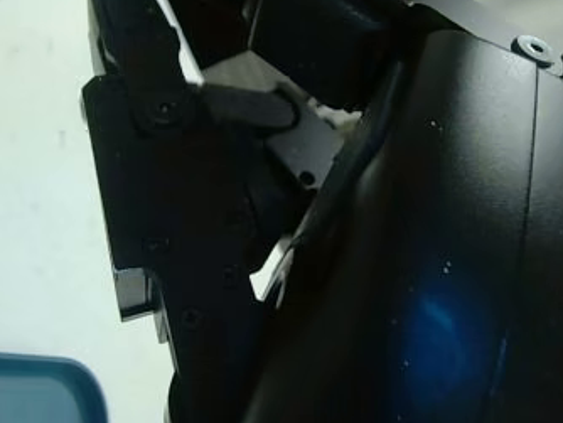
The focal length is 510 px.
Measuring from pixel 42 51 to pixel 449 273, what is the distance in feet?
1.128

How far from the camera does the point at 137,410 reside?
320mm

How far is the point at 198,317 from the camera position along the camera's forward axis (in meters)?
0.073

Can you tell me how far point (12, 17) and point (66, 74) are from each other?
5.0cm

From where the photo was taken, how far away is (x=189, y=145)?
0.083 metres

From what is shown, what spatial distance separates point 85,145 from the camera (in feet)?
1.124

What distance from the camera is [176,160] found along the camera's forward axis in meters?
0.082

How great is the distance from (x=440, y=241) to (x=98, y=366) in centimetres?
28.3

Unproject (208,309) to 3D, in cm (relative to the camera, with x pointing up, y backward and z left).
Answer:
(-1.4, -7.4, 1.0)

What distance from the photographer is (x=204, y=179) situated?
81 millimetres

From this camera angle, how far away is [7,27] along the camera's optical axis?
0.999ft

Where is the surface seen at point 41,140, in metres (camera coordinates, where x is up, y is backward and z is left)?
(0.043, -0.305, 0.147)

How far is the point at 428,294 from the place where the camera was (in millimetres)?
58

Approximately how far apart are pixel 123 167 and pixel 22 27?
0.299 m

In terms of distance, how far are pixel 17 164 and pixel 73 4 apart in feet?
0.533

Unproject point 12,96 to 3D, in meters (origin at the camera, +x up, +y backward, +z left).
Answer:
(0.068, -0.293, 0.160)

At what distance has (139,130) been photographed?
0.083 meters

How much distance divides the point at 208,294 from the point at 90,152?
0.300m
